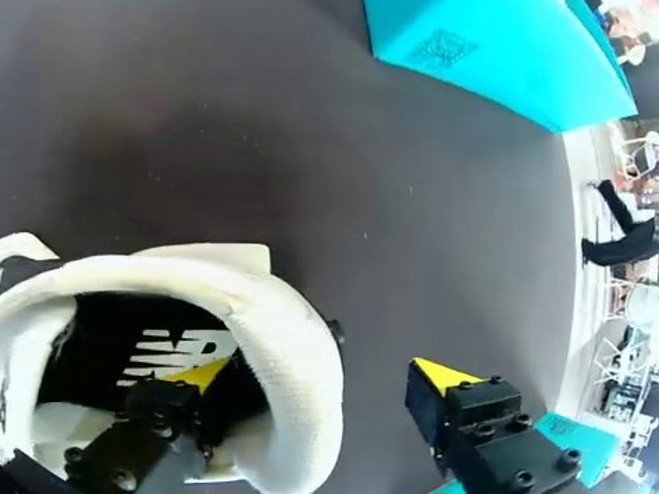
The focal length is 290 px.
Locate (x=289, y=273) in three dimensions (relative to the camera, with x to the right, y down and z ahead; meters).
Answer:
(-0.023, 0.015, 0.169)

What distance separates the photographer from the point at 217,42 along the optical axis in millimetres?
153

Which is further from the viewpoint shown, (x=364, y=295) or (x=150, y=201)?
(x=364, y=295)

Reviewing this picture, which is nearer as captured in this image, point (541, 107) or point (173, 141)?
point (173, 141)

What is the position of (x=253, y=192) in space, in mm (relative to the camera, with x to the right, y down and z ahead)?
(-43, -31, 162)

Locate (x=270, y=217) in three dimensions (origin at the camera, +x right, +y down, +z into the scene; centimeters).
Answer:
(-3.4, -1.7, 16.5)

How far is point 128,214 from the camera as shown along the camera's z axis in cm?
13.6

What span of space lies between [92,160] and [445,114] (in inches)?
10.29

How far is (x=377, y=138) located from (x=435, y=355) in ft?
0.550

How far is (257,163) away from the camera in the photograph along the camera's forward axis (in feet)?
0.535

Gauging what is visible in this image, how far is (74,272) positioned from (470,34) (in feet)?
0.812

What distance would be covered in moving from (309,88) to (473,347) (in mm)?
242

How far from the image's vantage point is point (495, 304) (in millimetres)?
234

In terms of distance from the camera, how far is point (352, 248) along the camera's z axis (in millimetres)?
183

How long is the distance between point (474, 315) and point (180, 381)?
0.225 metres

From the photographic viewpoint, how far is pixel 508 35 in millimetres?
135

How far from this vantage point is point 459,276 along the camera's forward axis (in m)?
0.216

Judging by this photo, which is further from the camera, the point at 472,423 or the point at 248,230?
the point at 248,230

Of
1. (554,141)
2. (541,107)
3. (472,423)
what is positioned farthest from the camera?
(554,141)

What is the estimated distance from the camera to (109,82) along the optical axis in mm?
127

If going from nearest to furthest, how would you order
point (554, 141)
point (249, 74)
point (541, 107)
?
point (249, 74) → point (541, 107) → point (554, 141)

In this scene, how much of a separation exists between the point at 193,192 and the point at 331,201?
3.24 inches

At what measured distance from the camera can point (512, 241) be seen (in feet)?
0.799
